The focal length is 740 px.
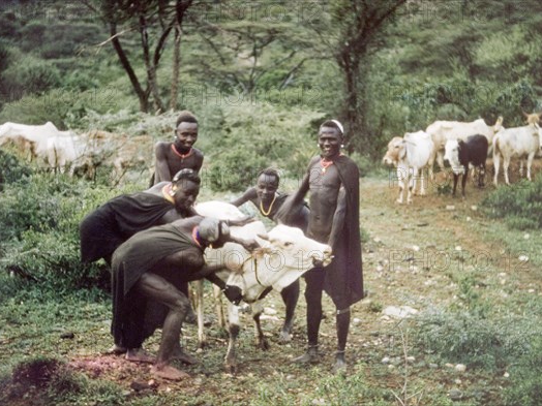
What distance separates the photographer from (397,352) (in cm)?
653

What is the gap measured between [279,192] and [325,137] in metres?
0.81

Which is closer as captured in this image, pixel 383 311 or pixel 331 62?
pixel 383 311

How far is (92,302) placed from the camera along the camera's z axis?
7069 mm

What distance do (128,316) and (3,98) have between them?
19.1 ft

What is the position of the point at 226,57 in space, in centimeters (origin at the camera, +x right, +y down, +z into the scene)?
(-105, -339, 1724)

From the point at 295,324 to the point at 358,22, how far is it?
7709 mm

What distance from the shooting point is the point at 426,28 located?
1433cm

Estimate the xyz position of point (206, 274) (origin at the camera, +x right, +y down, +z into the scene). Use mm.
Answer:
(-497, 549, 5704)

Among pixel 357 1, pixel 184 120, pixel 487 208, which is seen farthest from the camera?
pixel 357 1

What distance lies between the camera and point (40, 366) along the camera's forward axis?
17.5 ft

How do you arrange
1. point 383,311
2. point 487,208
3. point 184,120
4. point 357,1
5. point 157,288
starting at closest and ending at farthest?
point 157,288 → point 184,120 → point 383,311 → point 487,208 → point 357,1

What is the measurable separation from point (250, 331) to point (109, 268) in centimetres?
156

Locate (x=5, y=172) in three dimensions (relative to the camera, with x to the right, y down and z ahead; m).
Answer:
(-3.24, -0.38, 9.09)

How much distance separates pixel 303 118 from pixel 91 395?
26.9 feet

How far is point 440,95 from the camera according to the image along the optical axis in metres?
12.9

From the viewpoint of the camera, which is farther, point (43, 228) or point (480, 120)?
point (480, 120)

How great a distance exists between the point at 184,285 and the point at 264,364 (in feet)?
2.97

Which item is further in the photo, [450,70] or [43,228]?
[450,70]

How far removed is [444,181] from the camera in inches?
439

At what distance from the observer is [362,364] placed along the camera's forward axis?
18.0ft

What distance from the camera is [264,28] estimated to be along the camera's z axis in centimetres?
1618

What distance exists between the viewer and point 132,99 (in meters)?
14.7
